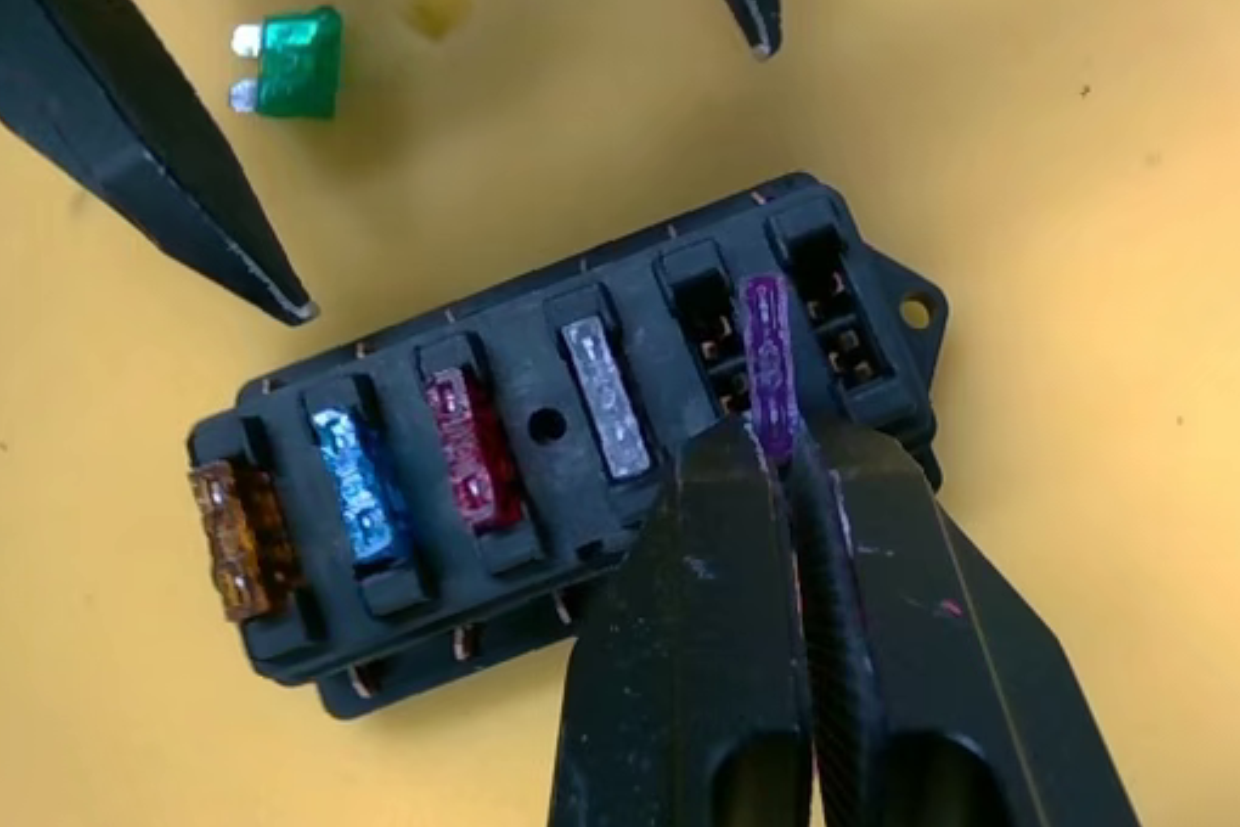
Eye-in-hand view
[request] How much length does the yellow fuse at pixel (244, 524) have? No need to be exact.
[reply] 2 cm
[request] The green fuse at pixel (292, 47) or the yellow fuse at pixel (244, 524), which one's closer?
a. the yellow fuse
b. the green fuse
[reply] a
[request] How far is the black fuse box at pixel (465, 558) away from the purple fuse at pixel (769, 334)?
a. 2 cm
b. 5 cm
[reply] b
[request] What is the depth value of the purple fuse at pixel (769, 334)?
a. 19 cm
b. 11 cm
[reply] b
